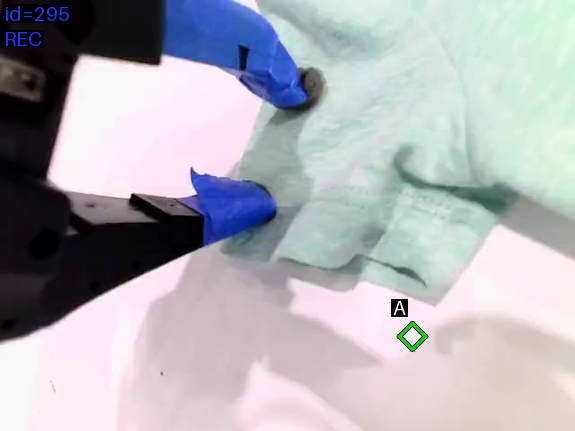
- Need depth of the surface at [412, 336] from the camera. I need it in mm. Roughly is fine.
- approx. 104mm
